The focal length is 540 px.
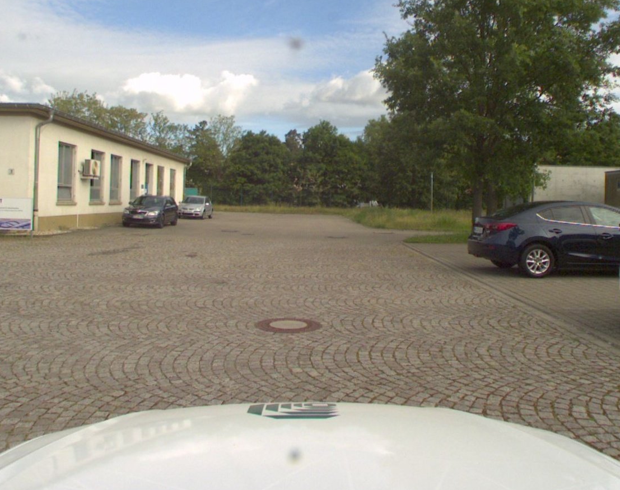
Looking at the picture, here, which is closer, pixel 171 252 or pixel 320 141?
pixel 171 252

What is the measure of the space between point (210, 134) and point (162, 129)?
6.15m

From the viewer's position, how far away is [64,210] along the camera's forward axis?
66.6 ft

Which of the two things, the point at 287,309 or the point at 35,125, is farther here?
the point at 35,125

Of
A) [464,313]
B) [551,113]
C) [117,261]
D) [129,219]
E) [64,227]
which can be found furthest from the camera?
[129,219]

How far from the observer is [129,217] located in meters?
23.2

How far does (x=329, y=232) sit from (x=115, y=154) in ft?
35.6

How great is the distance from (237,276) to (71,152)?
46.3 feet

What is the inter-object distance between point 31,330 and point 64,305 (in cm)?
129

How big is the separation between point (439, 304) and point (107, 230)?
16.3 metres

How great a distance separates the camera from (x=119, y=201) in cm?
2628

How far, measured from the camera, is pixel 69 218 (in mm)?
20705

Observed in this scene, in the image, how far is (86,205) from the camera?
73.2 ft

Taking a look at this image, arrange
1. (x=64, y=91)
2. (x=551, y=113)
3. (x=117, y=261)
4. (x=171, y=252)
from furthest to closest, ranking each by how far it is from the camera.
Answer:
(x=64, y=91) → (x=551, y=113) → (x=171, y=252) → (x=117, y=261)

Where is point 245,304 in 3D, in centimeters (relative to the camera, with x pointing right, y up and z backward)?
(-93, -79, -758)

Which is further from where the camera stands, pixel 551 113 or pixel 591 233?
pixel 551 113

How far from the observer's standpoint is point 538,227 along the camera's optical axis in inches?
411

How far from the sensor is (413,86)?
16677 millimetres

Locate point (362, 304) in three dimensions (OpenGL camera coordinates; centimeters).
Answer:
(70, -80, -774)

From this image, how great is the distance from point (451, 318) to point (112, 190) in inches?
868

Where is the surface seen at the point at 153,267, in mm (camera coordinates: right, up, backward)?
(-3223, -431, -11019)

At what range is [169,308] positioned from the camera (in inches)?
282

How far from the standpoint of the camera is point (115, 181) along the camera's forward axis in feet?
85.3
